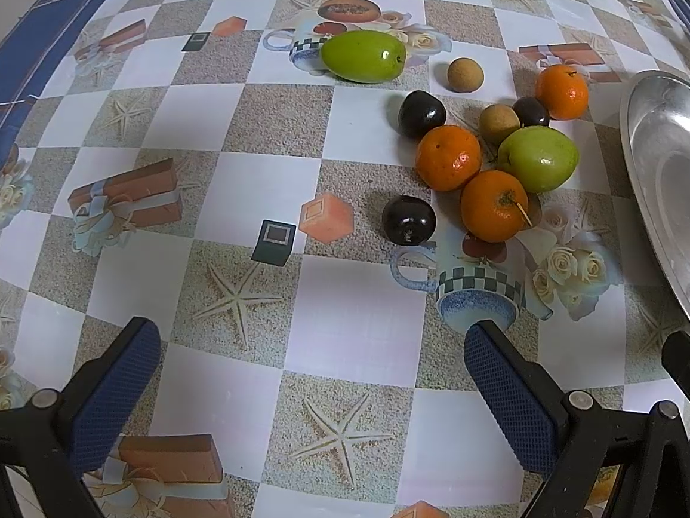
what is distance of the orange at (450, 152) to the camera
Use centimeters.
It's roughly 18.1 centimeters from the lens.
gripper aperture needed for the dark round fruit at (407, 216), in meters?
I'd put it at 0.027 meters.
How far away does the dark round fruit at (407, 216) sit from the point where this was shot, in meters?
Close to 0.177 meters.
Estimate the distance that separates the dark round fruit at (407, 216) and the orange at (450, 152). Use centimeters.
Approximately 4.2 centimeters.
